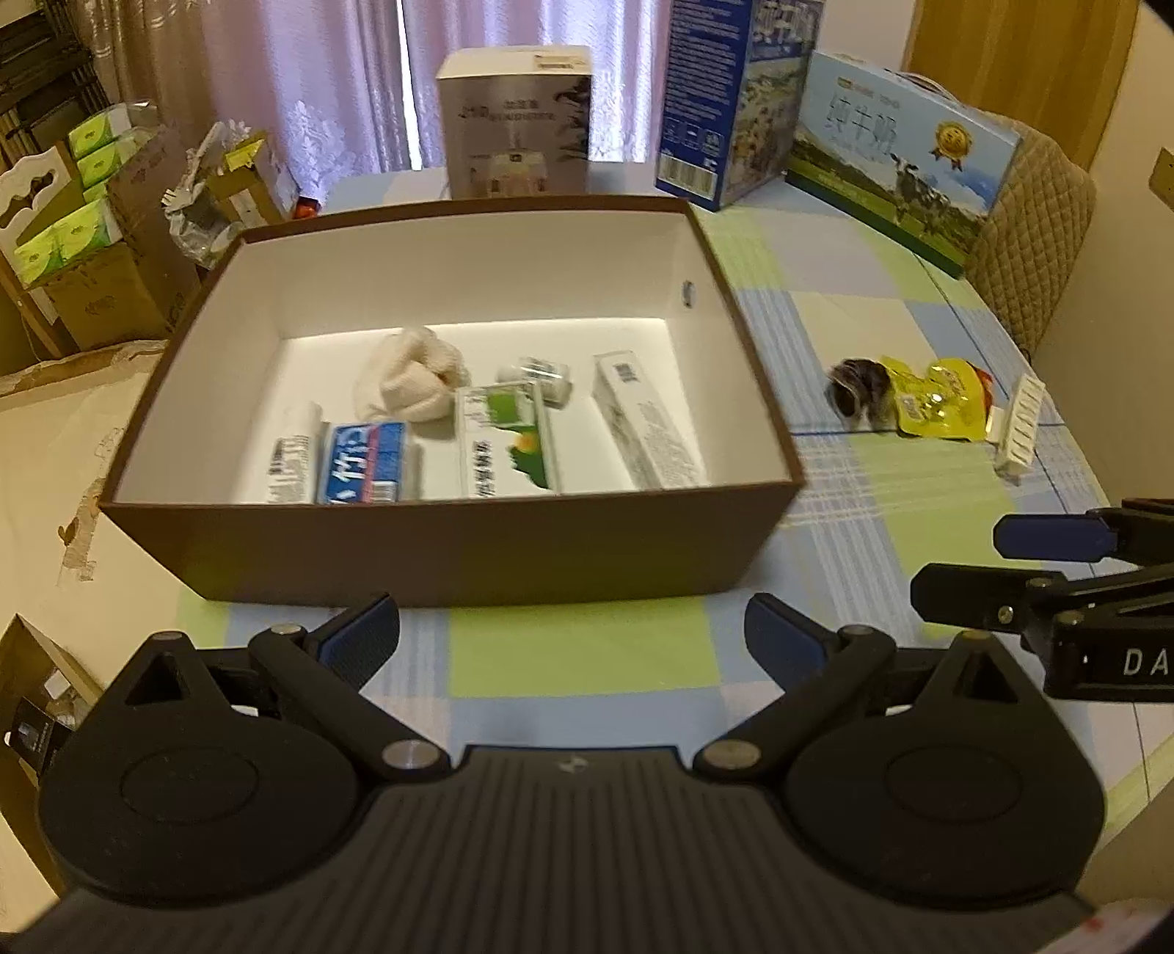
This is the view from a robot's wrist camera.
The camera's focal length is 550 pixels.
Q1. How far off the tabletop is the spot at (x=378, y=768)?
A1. 22.6 centimetres

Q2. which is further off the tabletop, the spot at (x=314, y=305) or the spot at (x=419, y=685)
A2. the spot at (x=314, y=305)

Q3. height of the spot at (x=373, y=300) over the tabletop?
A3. 3.3 centimetres

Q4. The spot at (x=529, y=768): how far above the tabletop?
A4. 22.6 centimetres

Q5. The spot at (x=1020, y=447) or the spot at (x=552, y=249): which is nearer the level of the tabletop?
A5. the spot at (x=1020, y=447)

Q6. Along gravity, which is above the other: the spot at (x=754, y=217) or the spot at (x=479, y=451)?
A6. the spot at (x=479, y=451)

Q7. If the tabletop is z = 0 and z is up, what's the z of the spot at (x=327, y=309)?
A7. 3.0 centimetres

